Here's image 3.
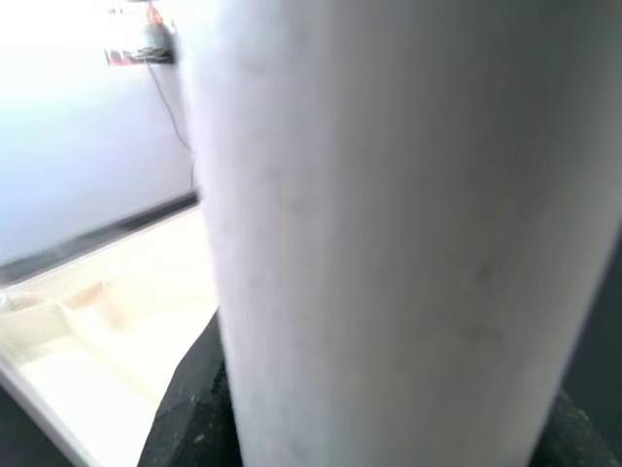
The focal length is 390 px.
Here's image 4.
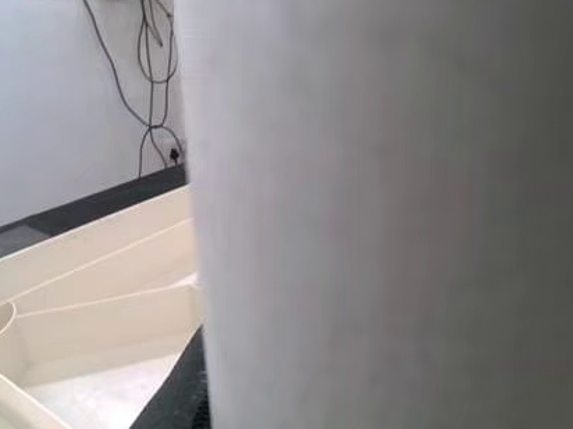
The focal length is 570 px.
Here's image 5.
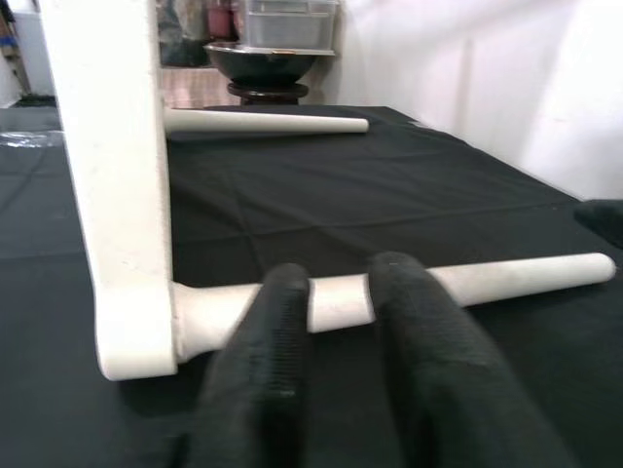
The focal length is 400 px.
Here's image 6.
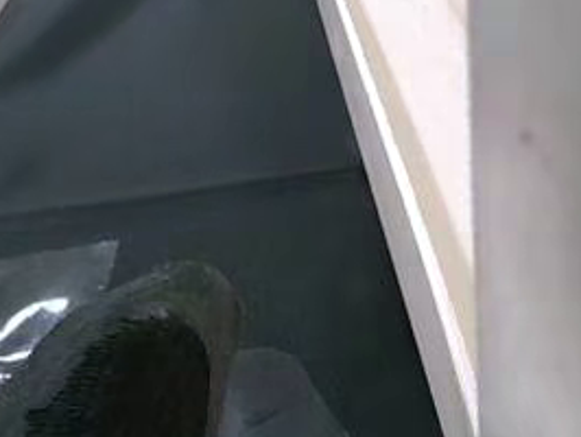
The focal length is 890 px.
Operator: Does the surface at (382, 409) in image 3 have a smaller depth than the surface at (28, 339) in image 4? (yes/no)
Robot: yes
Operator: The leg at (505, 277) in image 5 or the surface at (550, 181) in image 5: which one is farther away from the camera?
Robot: the surface at (550, 181) in image 5
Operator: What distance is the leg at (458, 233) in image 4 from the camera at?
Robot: 1.7 in
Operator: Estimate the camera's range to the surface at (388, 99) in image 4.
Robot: 1.6 in
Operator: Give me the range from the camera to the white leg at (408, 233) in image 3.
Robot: 1.7 in
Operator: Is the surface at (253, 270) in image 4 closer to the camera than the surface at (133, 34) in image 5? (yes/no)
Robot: yes
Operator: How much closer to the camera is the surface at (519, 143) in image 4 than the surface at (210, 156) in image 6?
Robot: 10.9 in
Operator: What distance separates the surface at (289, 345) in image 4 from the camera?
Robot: 2.0 in
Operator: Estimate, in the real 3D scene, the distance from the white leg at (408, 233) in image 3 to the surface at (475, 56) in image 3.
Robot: 0.7 in
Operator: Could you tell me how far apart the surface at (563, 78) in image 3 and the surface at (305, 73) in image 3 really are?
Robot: 1.0 in
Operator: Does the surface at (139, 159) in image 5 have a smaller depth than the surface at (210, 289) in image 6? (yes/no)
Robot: no
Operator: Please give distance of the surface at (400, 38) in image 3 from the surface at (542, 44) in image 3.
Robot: 0.5 in
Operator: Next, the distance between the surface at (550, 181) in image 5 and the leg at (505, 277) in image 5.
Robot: 16.8 in
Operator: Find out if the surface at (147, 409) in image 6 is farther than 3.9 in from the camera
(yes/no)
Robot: no
